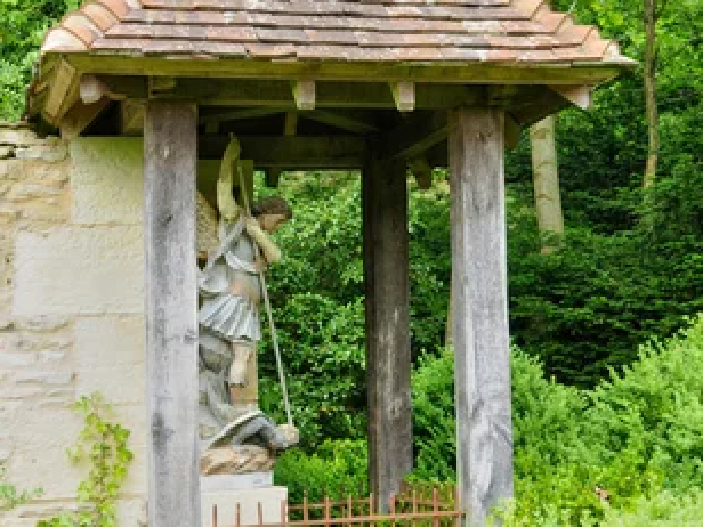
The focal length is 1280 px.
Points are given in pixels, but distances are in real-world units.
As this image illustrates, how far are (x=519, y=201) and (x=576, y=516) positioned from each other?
9.08m

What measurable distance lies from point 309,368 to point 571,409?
3.99m

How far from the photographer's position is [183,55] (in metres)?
5.24

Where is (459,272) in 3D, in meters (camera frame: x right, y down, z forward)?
(0.51, 0.04, 5.99)

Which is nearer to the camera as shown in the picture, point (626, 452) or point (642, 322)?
point (626, 452)

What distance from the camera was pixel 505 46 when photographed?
568 centimetres

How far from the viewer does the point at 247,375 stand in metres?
6.59

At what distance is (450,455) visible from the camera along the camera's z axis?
7740 mm

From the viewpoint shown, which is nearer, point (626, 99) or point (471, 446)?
point (471, 446)

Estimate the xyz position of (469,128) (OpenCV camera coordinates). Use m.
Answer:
(0.55, -0.63, 5.99)

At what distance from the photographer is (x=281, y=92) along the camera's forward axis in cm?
594

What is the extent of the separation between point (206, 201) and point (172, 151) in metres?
1.27

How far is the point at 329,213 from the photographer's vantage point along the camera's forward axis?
38.2 ft

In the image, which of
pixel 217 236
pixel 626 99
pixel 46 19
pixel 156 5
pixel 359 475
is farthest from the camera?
pixel 626 99

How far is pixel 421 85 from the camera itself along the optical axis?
19.4 feet

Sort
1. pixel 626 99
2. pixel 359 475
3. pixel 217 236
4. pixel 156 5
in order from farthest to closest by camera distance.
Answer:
pixel 626 99, pixel 359 475, pixel 217 236, pixel 156 5

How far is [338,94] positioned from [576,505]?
235cm

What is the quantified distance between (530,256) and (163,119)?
770 cm

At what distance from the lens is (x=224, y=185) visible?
6633mm

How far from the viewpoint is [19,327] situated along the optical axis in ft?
21.7

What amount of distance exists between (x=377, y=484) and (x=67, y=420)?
1.97 m

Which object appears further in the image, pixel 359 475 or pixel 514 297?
pixel 514 297

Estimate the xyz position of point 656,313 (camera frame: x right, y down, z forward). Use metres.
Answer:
(2.94, 0.48, 12.37)
